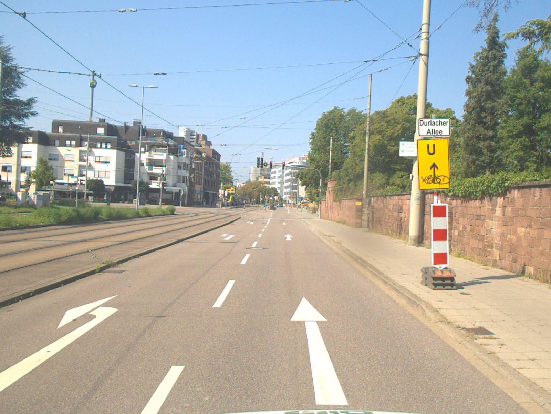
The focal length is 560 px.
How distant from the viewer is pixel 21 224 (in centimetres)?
2378

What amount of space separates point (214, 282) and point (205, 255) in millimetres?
5694

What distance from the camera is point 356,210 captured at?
37113 mm

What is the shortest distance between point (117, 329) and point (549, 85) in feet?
180

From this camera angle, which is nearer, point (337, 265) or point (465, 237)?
point (337, 265)

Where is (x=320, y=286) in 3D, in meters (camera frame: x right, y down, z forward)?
(0.84, 1.41, 10.29)

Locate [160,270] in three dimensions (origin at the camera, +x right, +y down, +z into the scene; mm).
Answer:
(-2625, 1376, 12849)

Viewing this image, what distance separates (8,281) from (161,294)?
3.00m

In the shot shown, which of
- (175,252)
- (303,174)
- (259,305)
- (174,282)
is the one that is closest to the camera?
(259,305)

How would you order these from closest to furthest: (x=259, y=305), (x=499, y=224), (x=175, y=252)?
(x=259, y=305) → (x=499, y=224) → (x=175, y=252)

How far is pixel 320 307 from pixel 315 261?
6834 mm

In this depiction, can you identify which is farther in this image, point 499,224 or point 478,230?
point 478,230

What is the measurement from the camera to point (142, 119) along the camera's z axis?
46.4 meters

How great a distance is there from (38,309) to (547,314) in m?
7.03

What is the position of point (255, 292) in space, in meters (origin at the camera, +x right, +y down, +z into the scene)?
(-0.35, 1.39, 9.55)

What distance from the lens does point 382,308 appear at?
26.8 feet

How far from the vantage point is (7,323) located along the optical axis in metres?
7.02

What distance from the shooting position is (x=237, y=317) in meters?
7.50

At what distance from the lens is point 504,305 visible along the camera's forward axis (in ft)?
26.0

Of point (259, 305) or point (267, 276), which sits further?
point (267, 276)

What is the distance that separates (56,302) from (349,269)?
6.81 m

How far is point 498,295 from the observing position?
9236 millimetres

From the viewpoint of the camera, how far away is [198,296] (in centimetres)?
921
